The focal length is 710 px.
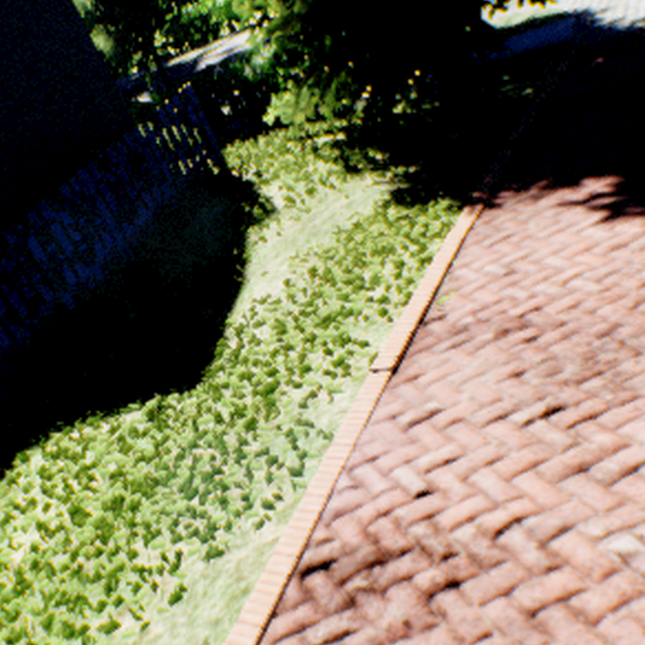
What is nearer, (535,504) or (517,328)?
(535,504)

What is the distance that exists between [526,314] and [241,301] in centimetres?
326

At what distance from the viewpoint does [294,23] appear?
1112 cm

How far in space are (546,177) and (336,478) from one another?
16.0 ft

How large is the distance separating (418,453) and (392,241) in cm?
374

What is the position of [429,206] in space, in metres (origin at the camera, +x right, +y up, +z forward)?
(1.18, 1.35, 8.71)

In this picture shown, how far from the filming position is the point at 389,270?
7.54m

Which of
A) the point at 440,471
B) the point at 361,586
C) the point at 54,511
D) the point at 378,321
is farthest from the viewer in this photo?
the point at 378,321

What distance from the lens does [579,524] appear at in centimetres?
392

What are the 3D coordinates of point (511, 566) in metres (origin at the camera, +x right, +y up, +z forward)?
(0.93, -1.25, 3.81)

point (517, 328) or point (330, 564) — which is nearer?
point (330, 564)

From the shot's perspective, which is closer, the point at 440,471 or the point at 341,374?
the point at 440,471

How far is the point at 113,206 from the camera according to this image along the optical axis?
29.3 feet

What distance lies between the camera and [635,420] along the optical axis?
446 cm

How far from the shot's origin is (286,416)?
18.7 ft

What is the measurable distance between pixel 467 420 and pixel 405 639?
1.68 metres

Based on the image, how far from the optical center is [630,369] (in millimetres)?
4881

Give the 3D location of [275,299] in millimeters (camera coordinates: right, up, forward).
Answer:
(-558, 244, 7781)

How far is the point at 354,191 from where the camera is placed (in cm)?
1010

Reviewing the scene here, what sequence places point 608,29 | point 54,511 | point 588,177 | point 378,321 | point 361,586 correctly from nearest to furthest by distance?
1. point 361,586
2. point 54,511
3. point 378,321
4. point 588,177
5. point 608,29

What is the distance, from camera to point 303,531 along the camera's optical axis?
14.4 ft

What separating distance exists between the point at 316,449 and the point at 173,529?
116 centimetres

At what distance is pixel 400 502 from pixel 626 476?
1200mm
